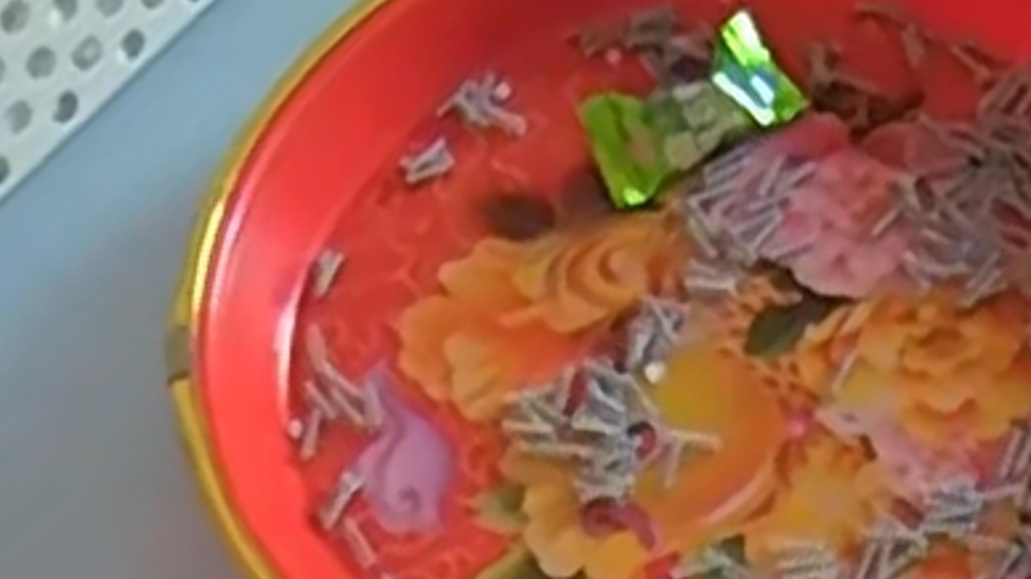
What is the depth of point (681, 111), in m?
0.393
